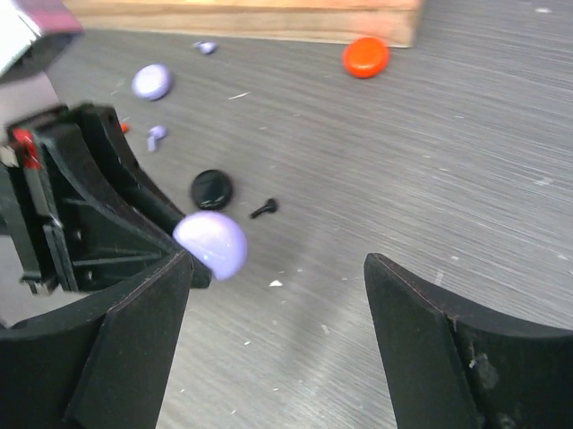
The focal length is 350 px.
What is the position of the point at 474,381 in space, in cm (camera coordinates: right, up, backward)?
(3.6, -3.1, -6.6)

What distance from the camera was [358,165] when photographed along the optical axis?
0.373 meters

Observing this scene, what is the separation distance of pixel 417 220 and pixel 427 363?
274mm

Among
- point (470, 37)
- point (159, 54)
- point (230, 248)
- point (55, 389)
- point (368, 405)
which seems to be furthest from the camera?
point (159, 54)

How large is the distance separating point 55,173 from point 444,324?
0.603 ft

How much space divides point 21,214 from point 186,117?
29.6 centimetres

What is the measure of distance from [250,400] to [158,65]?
0.417 m

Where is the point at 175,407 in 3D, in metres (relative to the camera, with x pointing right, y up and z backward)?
(-0.102, -0.180, -0.332)

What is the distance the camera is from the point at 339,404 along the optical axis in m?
0.304

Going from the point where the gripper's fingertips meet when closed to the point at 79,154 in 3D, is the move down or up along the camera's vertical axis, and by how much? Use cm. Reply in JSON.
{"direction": "up", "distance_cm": 5.1}

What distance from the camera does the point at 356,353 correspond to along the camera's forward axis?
0.314 m

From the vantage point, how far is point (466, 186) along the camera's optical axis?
0.342 meters

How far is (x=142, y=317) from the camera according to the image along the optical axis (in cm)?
10.2

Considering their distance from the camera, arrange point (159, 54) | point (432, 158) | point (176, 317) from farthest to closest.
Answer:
1. point (159, 54)
2. point (432, 158)
3. point (176, 317)

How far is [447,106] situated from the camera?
373 mm

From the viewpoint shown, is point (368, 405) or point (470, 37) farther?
point (470, 37)

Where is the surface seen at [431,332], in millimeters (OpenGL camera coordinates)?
(36, -28, -84)

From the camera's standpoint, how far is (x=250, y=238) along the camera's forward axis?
37.3cm

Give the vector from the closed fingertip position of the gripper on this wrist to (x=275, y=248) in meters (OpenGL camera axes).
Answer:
(-0.004, -0.013, -0.214)

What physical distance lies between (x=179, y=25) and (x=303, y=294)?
0.404 meters

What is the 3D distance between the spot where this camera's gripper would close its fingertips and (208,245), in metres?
0.081

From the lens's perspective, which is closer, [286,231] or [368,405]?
[368,405]

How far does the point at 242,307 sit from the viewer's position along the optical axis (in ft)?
1.148

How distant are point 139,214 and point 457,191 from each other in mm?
290

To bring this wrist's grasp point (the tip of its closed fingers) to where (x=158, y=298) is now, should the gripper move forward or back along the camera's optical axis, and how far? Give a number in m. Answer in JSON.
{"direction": "back", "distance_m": 0.036}

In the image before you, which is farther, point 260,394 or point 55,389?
point 260,394

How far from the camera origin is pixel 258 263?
1.187 feet
